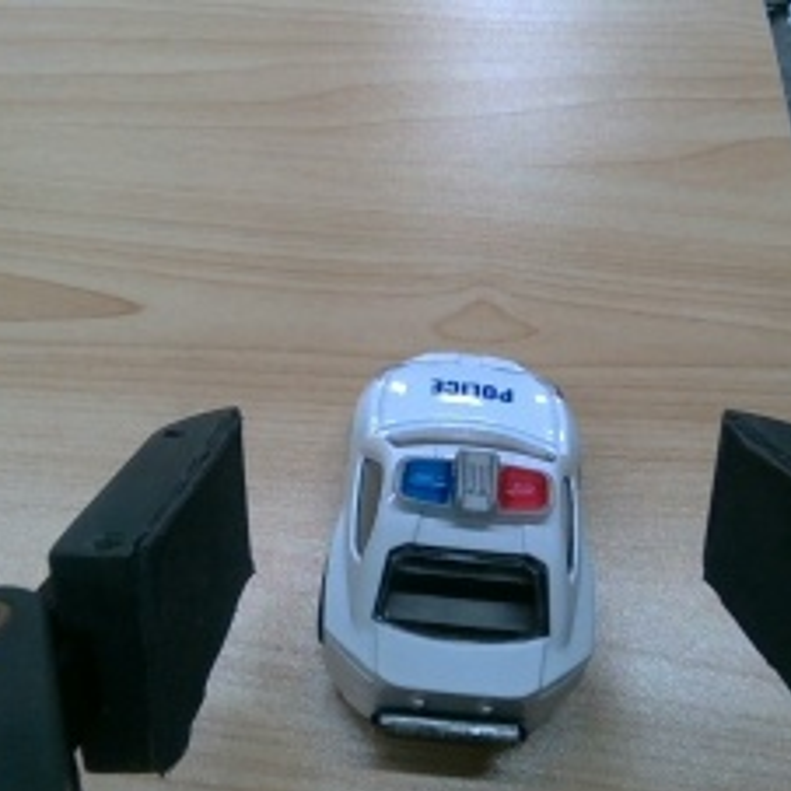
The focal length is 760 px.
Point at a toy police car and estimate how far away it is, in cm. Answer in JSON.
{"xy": [460, 540], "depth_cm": 10.4}
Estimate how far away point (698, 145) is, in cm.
19.3
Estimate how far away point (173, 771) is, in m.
0.120
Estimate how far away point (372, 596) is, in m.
0.106
